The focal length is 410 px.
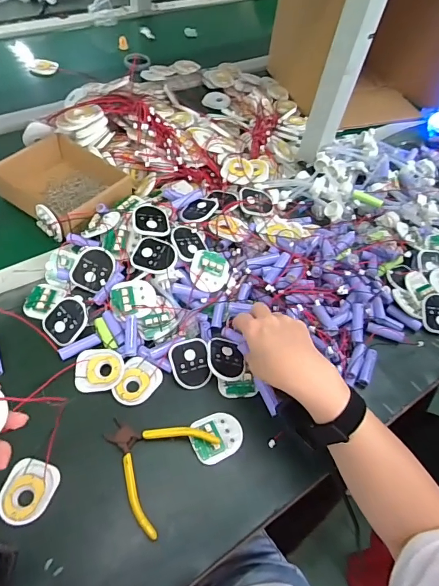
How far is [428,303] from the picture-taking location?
0.578 m

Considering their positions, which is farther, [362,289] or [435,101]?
[435,101]

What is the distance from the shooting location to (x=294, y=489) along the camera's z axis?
436 mm

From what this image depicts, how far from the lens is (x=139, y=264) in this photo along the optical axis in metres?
0.531

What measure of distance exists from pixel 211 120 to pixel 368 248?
38.0 centimetres

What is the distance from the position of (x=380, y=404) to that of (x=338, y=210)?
308 millimetres

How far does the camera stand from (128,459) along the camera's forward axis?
17.13 inches

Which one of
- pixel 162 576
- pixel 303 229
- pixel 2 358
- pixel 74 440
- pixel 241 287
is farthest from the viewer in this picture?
pixel 303 229

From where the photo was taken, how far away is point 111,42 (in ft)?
3.387

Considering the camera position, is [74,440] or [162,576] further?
[74,440]

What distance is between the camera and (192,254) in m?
0.546

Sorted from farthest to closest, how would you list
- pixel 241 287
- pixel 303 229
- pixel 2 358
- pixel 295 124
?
1. pixel 295 124
2. pixel 303 229
3. pixel 241 287
4. pixel 2 358

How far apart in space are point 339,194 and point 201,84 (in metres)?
0.414

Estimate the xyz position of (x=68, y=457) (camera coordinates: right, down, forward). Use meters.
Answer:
(-0.160, 0.173, 0.435)

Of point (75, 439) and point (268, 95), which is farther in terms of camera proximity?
point (268, 95)

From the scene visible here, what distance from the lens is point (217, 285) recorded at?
0.540m

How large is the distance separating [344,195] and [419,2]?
486 mm

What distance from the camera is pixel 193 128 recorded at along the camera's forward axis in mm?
717

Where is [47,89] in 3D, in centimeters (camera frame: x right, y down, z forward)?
(-36.3, -43.0, 87.1)

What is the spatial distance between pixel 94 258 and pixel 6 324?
0.445 ft

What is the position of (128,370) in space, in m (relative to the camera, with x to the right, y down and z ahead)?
(-0.109, 0.093, 0.495)

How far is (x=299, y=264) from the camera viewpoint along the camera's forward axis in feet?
1.771

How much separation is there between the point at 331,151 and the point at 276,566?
0.649m
